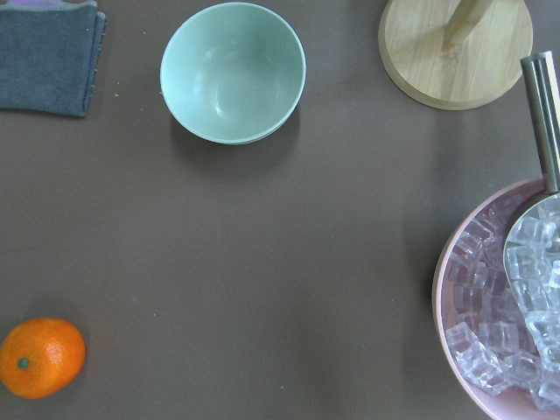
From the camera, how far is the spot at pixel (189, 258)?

~41.3 centimetres.

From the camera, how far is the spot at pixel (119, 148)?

~43.1 centimetres.

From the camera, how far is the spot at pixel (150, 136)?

~43.0 centimetres.

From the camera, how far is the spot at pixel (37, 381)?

~35.9 centimetres.

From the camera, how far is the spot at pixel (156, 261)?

~41.6 centimetres.

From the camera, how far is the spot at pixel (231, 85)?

~41.6 centimetres.

